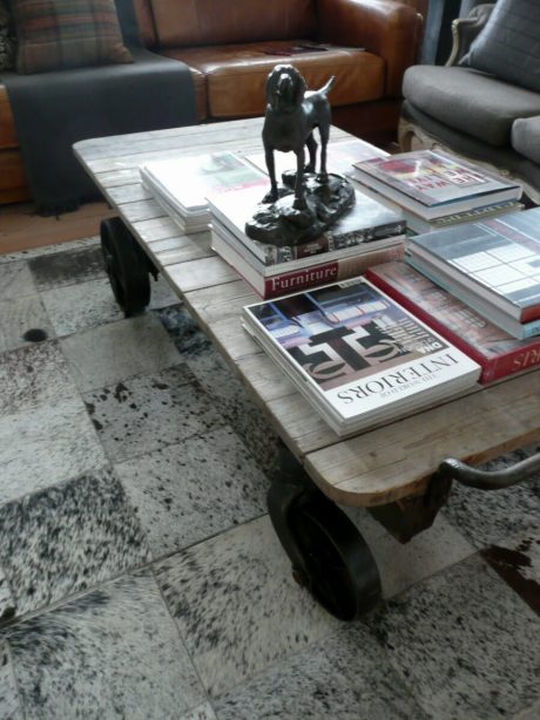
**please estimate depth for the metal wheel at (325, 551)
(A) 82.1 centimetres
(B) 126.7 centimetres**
(B)

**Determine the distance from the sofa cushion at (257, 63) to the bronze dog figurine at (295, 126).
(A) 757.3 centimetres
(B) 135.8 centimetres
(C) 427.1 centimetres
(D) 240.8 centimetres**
(B)

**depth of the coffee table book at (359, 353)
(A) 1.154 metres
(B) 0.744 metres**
(A)

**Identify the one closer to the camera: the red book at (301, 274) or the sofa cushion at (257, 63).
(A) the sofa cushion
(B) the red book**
(B)

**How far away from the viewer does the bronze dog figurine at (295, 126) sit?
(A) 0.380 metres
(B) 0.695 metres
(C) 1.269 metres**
(C)

